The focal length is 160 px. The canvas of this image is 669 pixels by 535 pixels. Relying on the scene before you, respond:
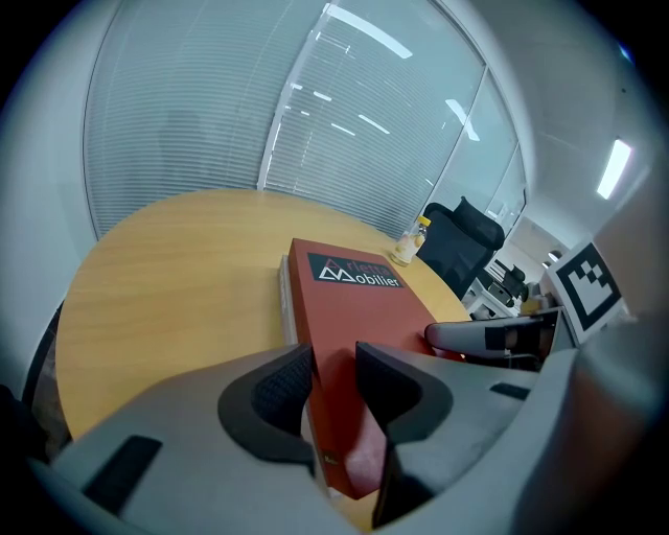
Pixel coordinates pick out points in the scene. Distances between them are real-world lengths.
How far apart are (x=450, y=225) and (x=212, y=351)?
924 millimetres

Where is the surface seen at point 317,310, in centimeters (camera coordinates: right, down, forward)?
(-1.2, 3.5, 12.4)

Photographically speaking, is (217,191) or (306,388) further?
(217,191)

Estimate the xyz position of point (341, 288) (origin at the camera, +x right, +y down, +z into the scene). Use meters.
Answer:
(0.008, 0.020, 0.146)

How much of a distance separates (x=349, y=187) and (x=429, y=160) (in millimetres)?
598

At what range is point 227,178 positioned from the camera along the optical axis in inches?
22.97

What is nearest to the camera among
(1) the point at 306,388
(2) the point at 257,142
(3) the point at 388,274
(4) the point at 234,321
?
(1) the point at 306,388

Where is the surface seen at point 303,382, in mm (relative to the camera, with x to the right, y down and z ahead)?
(-18, 71, 84)

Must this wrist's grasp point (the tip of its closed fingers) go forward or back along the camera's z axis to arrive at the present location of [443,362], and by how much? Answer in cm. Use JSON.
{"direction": "back", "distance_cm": 4.9}

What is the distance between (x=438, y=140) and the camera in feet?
2.44

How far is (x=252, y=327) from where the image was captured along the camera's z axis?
0.16 m

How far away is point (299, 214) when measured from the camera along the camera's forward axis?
53.8 cm

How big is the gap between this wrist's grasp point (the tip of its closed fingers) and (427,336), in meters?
0.10

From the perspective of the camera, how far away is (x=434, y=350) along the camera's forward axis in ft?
0.45

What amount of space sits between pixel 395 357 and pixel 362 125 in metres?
0.93

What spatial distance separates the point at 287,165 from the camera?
0.65 metres

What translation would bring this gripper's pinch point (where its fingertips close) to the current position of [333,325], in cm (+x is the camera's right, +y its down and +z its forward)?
(-0.7, -0.7, 1.1)

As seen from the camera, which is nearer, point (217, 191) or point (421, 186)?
point (217, 191)

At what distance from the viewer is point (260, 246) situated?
29.9 cm

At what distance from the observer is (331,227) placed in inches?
21.31

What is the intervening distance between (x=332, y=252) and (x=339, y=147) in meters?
0.75

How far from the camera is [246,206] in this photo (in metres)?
0.45

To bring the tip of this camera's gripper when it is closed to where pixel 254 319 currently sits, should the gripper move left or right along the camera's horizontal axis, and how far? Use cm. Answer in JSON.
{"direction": "left", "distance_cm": 9.9}

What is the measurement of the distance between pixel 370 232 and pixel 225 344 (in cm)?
65.4

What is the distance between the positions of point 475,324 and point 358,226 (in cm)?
61.7

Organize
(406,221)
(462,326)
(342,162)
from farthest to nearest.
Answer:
(406,221), (342,162), (462,326)
